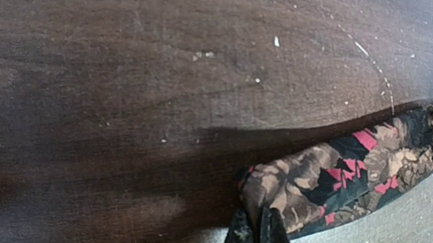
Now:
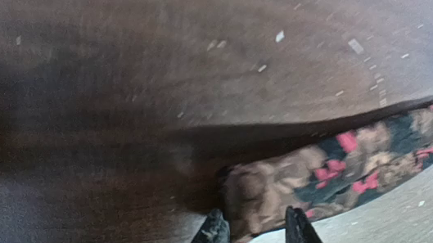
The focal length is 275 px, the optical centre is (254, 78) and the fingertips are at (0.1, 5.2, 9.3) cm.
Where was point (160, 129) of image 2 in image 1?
[141, 158]
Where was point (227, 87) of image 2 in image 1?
[217, 104]
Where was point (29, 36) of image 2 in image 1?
out of view
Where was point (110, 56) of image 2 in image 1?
[79, 75]
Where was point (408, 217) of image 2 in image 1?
[421, 228]
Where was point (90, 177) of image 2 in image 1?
[65, 217]
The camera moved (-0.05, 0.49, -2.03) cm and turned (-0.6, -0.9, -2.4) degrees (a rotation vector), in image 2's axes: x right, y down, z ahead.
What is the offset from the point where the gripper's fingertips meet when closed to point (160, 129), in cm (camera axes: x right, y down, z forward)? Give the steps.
Match in image 1: (141, 158)
Lens distortion: too large to triangulate
Estimated depth ≈ 11.5 cm
Right of the camera ≈ -4.1 cm
Down from the camera ≈ 2.2 cm
Offset = (right, down, depth) − fingertips = (-4.1, 2.2, 11.5) − (0.1, 5.2, 9.3) = (-4.2, -3.0, 2.2) cm
Is that point where the fingertips would close? no
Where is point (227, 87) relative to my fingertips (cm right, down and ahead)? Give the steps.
Match in image 1: (217, 104)
Lens distortion: small
With the camera's turn undone = (217, 104) rotated by (0.6, 0.9, 2.4) degrees = (220, 100)
Parallax in y = 100 − 87 = 13 px
Pixels from centre = 100 − 78 = 22 px
Depth = (focal length × move down − pixels from centre × move ahead) ÷ parallax = (275 × 0.49 − 22 × (-2.03)) ÷ 13 = (134.75 − (-44.66)) ÷ 13 = 179.41 ÷ 13 = 13.8 cm
Right of the camera = (x − centre x) × depth ÷ focal length = (227 − 254) × 13.8 ÷ 275 = -1.4 cm
Down from the camera = (y − centre y) × depth ÷ focal length = (87 − 78) × 13.8 ÷ 275 = 0.5 cm
Offset = (right, down, depth) − fingertips = (-1.4, 0.5, 13.8) − (0.1, 5.2, 9.3) = (-1.5, -4.7, 4.5) cm
Is that point where the fingertips would close? no
